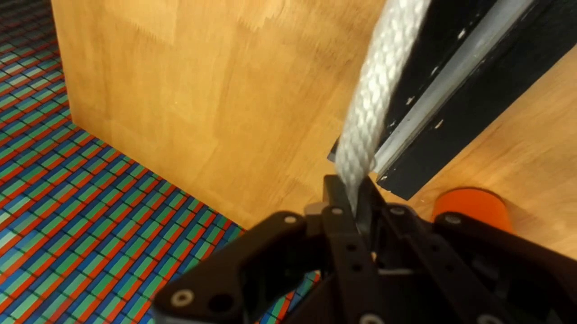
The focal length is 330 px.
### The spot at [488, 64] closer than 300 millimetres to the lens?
Yes.

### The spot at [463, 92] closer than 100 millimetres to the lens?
No.

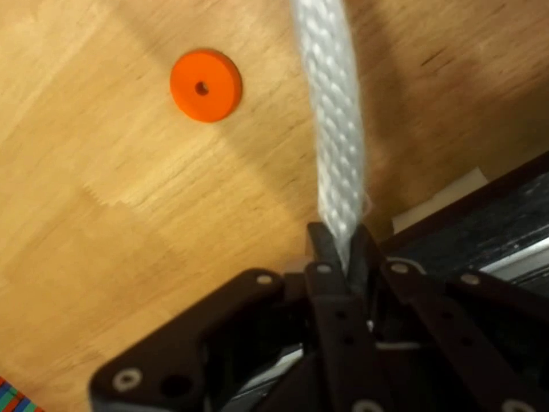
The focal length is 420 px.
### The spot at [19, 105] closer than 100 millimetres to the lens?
No.

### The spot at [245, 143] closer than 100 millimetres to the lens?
No.

